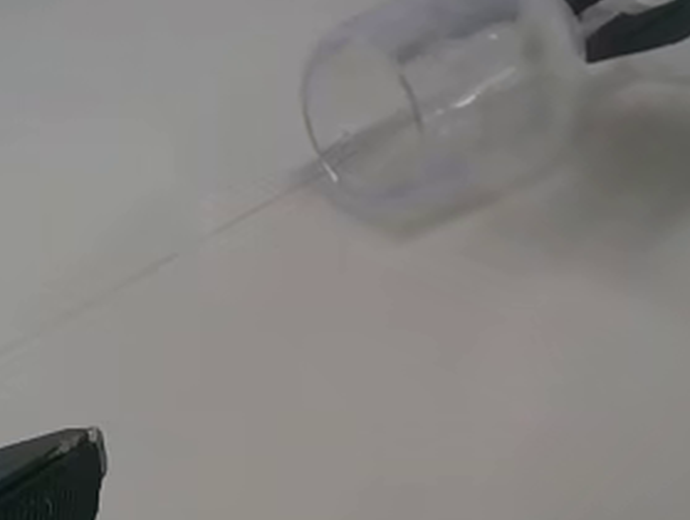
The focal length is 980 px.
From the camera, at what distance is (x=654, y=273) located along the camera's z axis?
0.967 ft

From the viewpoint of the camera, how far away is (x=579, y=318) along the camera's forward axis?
278mm

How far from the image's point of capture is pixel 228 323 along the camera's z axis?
28.5cm

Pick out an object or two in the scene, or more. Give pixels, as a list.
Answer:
- wine glass [443, 92]

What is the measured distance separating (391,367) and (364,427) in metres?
0.025

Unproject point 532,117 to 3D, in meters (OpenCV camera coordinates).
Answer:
(0.060, -0.045, 0.319)

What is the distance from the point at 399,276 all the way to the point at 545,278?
4.4 centimetres

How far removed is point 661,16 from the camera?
30.8 cm

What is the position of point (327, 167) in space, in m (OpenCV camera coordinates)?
(-0.006, -0.030, 0.330)

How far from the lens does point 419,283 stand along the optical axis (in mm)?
297

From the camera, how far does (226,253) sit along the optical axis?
0.314 meters

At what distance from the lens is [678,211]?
1.056 feet

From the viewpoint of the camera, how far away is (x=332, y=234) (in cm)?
32.1
